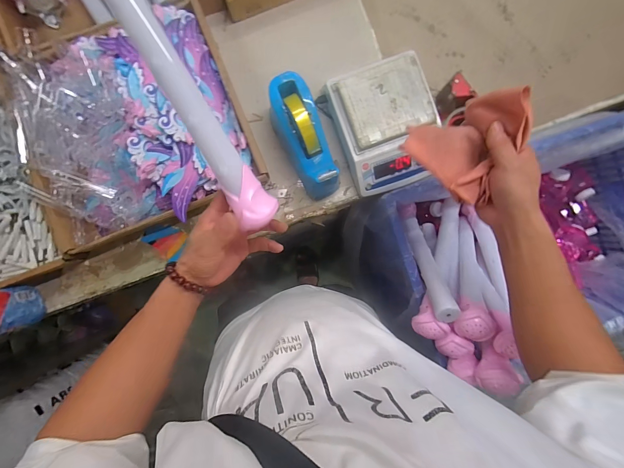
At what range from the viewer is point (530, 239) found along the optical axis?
12.49 inches

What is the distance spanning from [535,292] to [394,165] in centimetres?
30.8

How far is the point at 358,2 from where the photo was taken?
0.571 m

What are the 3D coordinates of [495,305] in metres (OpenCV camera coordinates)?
(0.294, 0.114, 0.459)

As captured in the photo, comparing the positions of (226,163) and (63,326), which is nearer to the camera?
(226,163)

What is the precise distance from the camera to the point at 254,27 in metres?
0.584

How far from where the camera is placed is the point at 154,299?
12.50 inches

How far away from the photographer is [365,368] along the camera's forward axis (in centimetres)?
29.4

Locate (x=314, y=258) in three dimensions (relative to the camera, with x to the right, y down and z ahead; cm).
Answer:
(1.0, 11.2, 131.5)

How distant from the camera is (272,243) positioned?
37.1 cm

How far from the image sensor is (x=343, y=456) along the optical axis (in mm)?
199

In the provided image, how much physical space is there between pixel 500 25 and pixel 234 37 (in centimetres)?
54.9

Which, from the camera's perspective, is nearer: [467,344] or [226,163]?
[226,163]

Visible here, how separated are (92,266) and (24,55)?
0.380 metres

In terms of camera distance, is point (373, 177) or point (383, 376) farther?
point (373, 177)

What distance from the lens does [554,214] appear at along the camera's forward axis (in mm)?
682

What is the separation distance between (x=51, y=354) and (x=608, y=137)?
142.4 cm

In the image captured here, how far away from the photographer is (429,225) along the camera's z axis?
62.5 centimetres

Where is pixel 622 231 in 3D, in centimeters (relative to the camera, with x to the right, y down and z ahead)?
(63.2, -0.5, 58.3)

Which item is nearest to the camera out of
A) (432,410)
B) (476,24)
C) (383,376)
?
(432,410)

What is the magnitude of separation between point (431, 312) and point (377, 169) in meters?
0.266

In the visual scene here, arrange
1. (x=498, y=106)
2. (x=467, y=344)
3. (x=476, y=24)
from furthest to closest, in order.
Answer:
(x=476, y=24) > (x=467, y=344) > (x=498, y=106)

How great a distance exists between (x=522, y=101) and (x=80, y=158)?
2.115ft
